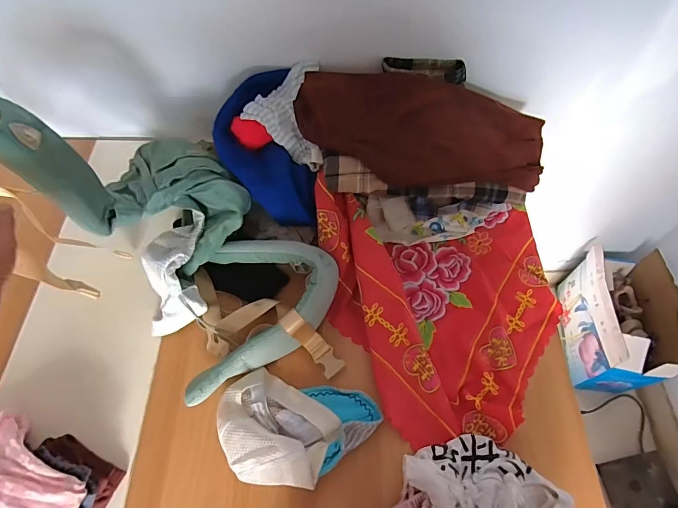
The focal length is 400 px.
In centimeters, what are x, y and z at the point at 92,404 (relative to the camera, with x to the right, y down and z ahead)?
(-32.7, 20.2, 57.9)

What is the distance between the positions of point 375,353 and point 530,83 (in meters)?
0.96

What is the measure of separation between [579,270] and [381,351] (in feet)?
3.25

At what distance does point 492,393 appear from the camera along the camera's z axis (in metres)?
0.56

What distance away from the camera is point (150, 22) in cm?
65.0

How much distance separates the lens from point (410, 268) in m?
0.66

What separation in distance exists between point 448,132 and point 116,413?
0.62 meters

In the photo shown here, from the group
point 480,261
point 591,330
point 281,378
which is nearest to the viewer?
point 281,378

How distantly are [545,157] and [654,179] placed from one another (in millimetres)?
303

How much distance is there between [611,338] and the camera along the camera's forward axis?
1023 millimetres

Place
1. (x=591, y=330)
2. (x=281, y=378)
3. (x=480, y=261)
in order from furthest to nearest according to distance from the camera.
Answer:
(x=591, y=330) > (x=480, y=261) > (x=281, y=378)

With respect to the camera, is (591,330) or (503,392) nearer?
(503,392)

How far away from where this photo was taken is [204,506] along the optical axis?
51.3 cm

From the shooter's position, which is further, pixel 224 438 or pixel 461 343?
pixel 461 343

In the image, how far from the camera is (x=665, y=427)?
1.15 meters

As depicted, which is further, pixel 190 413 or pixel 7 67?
pixel 7 67

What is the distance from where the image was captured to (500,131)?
641 millimetres

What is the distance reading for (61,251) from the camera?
665mm

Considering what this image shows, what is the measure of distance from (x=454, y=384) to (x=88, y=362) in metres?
0.52

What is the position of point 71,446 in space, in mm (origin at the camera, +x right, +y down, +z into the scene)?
(-327, 239, 537)

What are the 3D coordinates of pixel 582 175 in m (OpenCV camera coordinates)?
(0.751, -0.242, 1.177)

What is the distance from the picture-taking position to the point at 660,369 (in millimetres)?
993

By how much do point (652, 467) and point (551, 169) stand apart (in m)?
0.95
